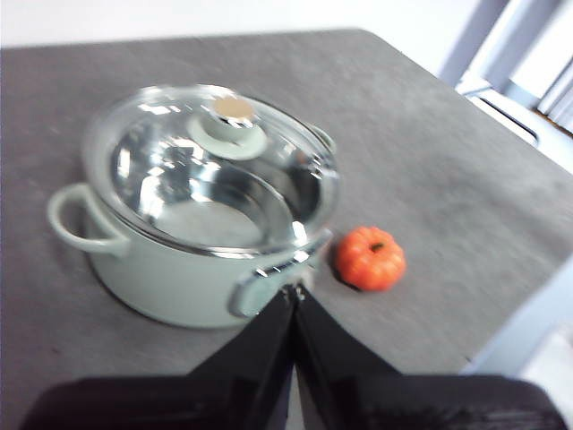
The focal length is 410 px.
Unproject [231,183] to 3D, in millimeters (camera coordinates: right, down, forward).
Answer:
(-78, -41, 515)

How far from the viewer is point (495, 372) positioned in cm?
47.5

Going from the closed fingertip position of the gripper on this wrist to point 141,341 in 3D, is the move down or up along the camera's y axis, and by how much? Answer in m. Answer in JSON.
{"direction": "down", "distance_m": 0.098}

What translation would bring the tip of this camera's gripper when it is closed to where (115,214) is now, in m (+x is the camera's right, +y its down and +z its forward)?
(-0.142, -0.028, 0.193)

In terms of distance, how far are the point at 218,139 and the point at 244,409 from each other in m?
0.310

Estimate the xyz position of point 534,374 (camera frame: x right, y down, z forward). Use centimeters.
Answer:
(28.7, 19.0, 48.6)

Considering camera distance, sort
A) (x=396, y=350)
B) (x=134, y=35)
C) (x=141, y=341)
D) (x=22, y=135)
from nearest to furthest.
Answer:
1. (x=141, y=341)
2. (x=396, y=350)
3. (x=22, y=135)
4. (x=134, y=35)

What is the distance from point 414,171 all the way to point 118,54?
0.566 m

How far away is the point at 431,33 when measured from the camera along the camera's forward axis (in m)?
1.429

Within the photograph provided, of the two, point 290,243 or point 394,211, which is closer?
point 290,243

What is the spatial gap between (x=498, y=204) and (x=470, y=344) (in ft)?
1.037

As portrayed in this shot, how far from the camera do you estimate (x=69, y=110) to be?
59.8 cm

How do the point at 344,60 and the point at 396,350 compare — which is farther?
the point at 344,60

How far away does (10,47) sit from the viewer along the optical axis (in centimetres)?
67.6

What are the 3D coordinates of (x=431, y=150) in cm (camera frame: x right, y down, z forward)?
(26.6, -12.5, 77.9)

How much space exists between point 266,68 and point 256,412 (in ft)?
2.735

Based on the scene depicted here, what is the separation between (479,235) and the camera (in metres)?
0.640

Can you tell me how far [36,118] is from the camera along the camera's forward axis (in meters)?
0.578

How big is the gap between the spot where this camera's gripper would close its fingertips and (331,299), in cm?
36.1

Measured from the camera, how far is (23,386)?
0.350m

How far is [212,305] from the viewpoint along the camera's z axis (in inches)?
14.24

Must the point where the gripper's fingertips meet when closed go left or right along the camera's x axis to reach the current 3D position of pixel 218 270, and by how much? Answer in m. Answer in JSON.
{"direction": "left", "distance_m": 0.061}

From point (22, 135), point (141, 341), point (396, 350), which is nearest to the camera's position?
point (141, 341)

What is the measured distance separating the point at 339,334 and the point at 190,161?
16.57 inches

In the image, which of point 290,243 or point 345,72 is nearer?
point 290,243

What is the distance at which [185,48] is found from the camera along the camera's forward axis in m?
0.806

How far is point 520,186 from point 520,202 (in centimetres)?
5.3
